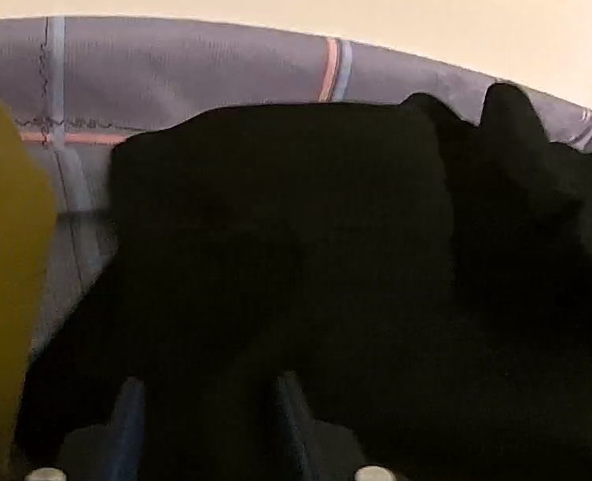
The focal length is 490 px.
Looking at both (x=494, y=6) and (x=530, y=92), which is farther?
(x=530, y=92)

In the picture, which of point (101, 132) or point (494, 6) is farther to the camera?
point (494, 6)

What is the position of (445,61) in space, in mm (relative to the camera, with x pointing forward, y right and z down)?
(352, 122, -139)

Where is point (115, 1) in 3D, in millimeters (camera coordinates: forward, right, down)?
(227, -91, -132)

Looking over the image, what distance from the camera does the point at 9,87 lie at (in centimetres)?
20.7

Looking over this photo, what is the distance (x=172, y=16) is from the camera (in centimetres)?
24.5

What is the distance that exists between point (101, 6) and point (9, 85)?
2.58 inches

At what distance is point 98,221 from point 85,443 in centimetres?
11.7

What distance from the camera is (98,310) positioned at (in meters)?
0.150

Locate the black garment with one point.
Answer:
[399, 278]

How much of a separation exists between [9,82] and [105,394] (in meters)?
0.173

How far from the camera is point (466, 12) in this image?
1.055ft

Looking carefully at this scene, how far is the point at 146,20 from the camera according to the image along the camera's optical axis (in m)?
0.234

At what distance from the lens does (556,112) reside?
0.449 metres

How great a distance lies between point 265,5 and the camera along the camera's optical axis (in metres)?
0.265

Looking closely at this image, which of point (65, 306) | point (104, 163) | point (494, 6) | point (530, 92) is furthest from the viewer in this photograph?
point (530, 92)

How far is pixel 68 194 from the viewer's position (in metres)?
0.181

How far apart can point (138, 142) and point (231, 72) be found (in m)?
0.085
